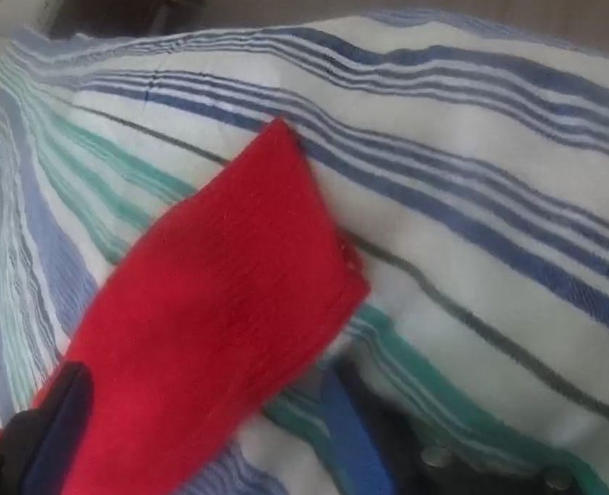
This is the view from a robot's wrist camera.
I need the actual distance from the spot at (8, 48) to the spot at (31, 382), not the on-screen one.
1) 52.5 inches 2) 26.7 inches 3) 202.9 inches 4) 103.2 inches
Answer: 1)
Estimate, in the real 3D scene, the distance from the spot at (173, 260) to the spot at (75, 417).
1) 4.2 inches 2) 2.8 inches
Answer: 2)
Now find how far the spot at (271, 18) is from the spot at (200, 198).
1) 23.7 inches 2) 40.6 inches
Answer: 2)
